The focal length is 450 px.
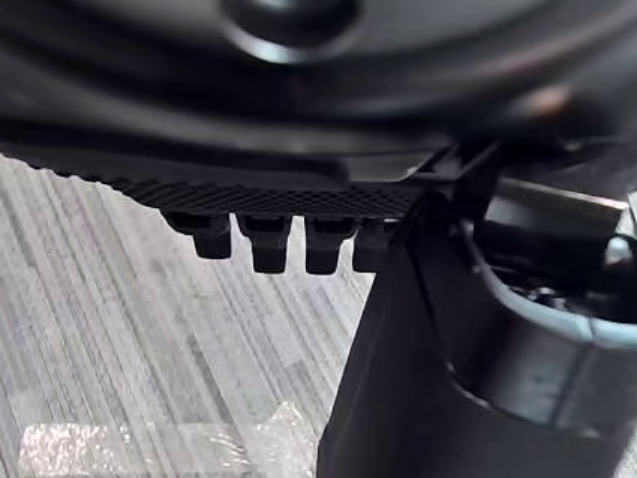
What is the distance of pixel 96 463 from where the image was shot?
0.544 metres

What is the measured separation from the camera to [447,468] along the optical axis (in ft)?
0.145

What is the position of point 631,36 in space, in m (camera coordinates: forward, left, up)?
(0.046, -0.030, 0.019)

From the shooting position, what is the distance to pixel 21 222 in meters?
0.646

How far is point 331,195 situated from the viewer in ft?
0.213

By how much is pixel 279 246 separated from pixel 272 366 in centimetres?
52.0

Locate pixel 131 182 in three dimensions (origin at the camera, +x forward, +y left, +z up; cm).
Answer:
(6.8, 2.8, 0.8)

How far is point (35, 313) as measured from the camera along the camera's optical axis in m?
0.601

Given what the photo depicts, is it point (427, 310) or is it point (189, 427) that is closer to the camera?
point (427, 310)

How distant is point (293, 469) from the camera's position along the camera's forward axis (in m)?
0.589

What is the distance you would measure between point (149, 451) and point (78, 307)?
0.734ft

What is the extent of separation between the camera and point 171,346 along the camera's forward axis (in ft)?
2.028

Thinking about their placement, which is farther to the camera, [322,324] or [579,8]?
[322,324]

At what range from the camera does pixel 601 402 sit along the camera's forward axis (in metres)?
0.040

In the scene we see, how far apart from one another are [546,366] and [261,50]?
0.041m

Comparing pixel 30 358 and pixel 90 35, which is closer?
pixel 90 35

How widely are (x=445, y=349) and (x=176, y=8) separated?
0.042 m

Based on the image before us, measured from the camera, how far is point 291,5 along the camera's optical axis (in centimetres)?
4.6

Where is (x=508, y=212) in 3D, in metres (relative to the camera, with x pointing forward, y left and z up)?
(0.053, -0.022, 0.003)

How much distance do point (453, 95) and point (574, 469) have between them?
4.0cm

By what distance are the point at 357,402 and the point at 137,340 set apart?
624 mm
